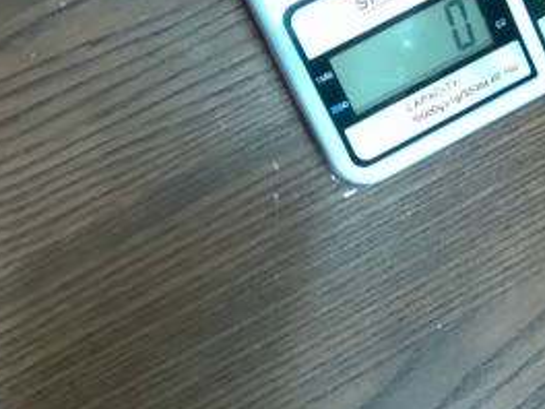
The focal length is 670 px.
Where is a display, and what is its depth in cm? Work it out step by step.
Position in the image: (438, 36)
Endpoints: (343, 86), (482, 13)
Size in pixels = √((482 − 343)² + (86 − 13)²) = 157 px
Physical size ≈ 5.1 cm
Distance from the camera = focal length × physical size ÷ size in pixels = 670 × 5.1 ÷ 157 = 21.8 cm
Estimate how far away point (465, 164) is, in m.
0.235
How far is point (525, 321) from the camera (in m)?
0.239
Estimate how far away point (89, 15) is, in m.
0.220
